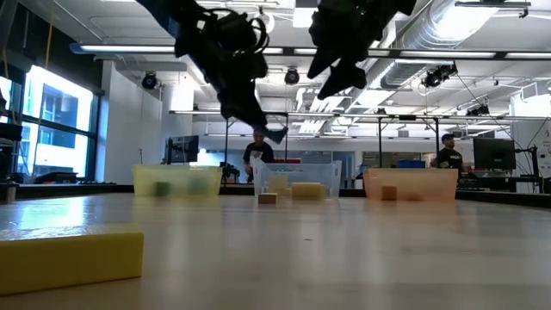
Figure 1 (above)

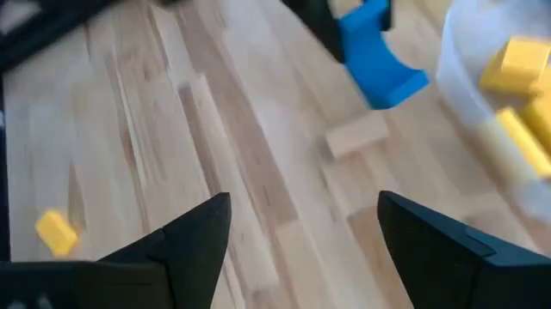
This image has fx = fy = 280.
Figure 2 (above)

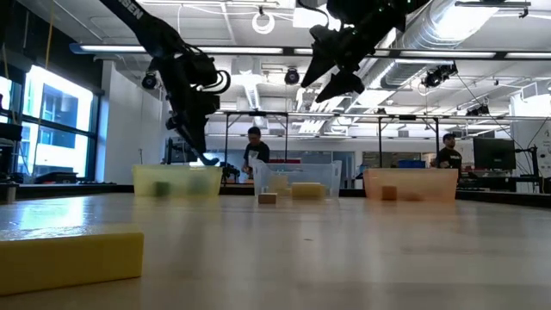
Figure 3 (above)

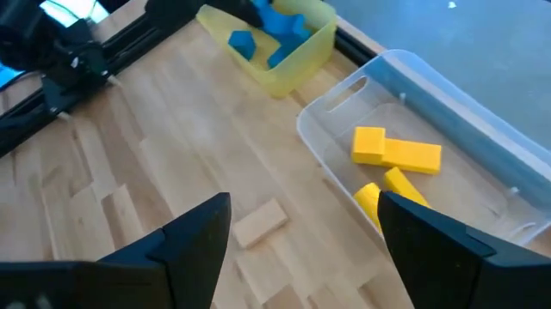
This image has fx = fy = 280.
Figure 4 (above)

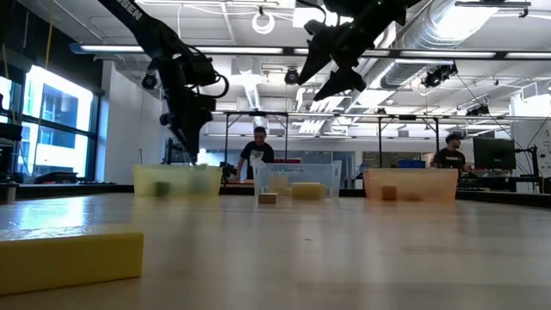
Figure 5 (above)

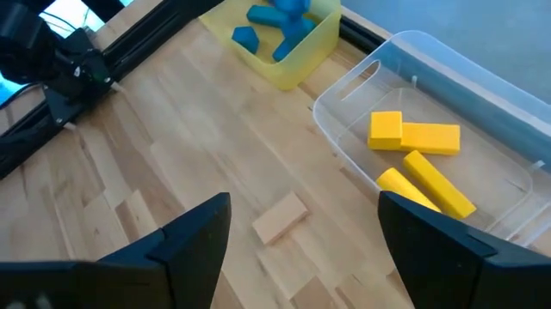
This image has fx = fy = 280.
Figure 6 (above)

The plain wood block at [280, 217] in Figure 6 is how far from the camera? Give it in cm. 31.4 cm, roughly.
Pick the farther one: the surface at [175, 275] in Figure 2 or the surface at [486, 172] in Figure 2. The surface at [486, 172] in Figure 2 lies farther out.
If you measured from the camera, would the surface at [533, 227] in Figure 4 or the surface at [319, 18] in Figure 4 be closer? The surface at [533, 227] in Figure 4 is closer.
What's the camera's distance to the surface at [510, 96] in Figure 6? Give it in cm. 28.5 cm from the camera.
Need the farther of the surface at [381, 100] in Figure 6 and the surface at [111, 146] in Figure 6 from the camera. The surface at [111, 146] in Figure 6 is the more distant one.
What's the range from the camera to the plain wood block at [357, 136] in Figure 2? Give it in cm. Approximately 28.8 cm.
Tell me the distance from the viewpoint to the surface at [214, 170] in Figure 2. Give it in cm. It's about 34.0 cm away.
